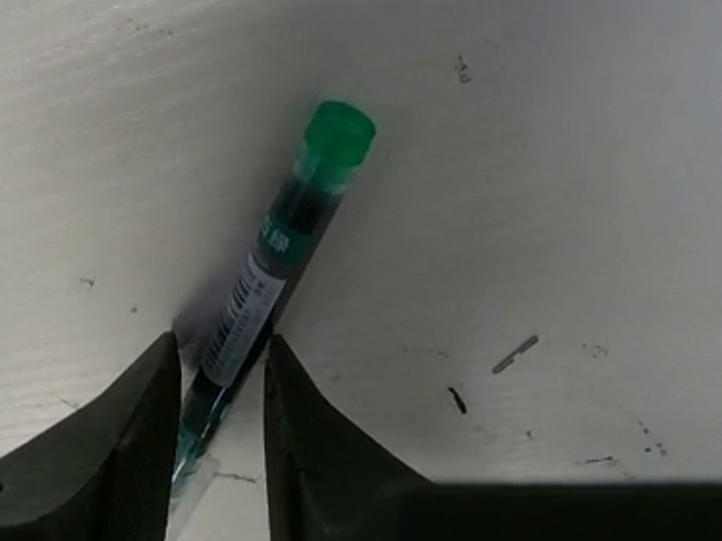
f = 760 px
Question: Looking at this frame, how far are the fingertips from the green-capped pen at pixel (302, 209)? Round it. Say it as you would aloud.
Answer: Four centimetres.

